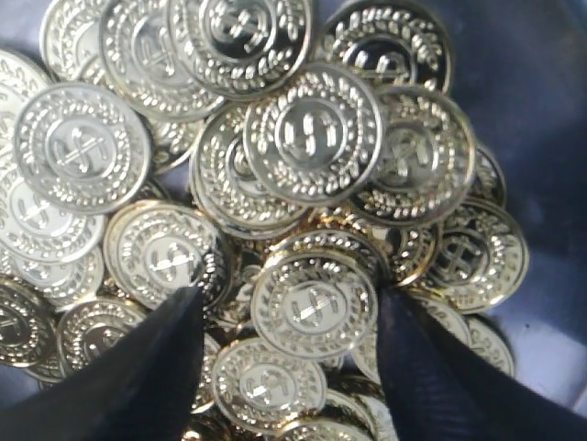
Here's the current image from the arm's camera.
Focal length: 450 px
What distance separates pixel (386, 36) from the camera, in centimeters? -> 10.4 cm
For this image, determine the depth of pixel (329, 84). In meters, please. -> 0.107 m
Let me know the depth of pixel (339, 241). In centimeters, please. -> 11.7 cm
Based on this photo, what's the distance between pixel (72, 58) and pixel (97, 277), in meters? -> 0.060 m
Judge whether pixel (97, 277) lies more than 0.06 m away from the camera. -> yes
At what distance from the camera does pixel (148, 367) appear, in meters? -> 0.078 m
